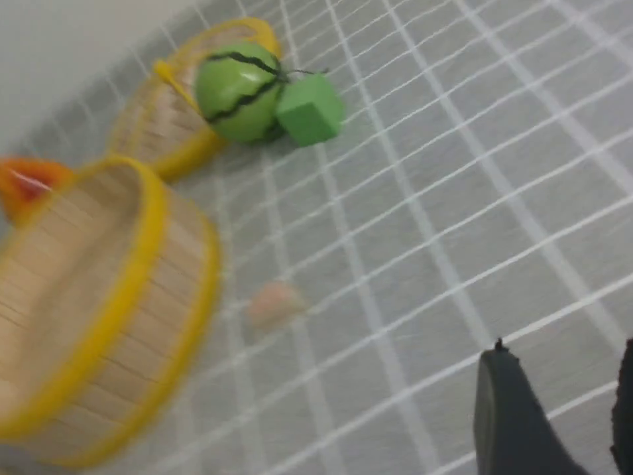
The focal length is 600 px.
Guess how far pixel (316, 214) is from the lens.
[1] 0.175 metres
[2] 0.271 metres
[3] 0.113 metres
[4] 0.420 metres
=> [4]
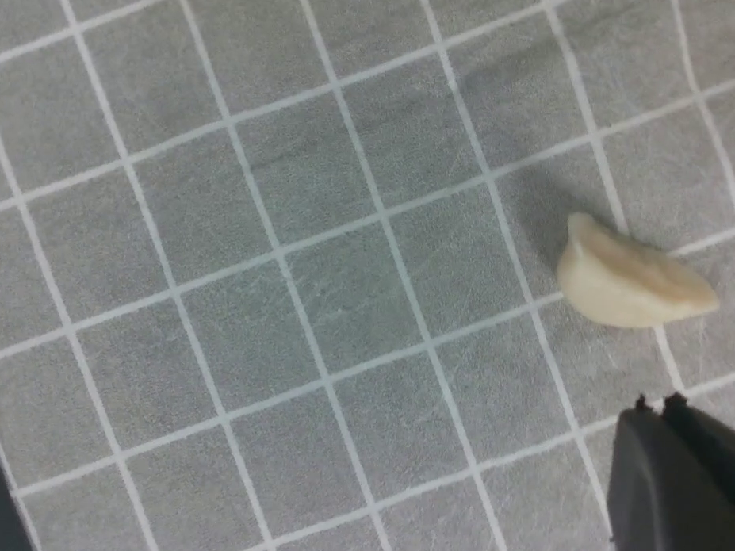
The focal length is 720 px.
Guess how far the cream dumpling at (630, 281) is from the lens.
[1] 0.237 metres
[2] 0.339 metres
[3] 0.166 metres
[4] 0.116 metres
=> [1]
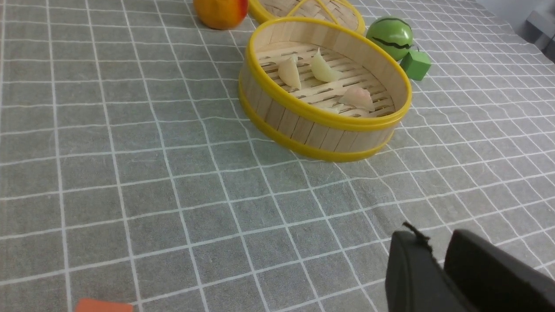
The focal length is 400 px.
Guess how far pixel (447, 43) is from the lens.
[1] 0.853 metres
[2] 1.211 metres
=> [1]
